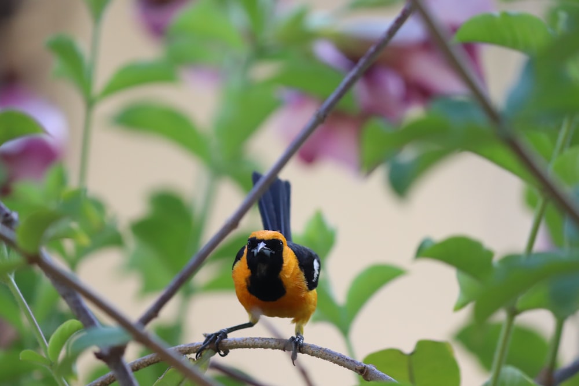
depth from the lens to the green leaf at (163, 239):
31.1 in
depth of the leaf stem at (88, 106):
27.9 in
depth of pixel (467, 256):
20.3 in
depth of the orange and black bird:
24.4 in
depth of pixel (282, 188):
23.8 in
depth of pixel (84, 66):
27.5 in
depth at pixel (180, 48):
35.0 in
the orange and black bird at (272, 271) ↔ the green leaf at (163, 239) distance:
7.7 in
